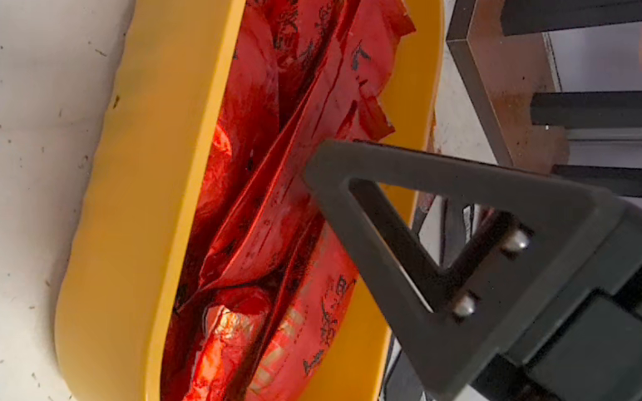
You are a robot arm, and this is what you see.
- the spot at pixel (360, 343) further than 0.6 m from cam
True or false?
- false
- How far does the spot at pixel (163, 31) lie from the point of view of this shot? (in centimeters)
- 19.2 cm
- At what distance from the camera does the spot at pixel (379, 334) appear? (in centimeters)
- 29.2 cm
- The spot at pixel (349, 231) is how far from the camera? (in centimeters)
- 19.5 cm
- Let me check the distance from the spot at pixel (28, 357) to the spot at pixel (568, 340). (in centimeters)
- 16.5 cm
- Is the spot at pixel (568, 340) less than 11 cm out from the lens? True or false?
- false
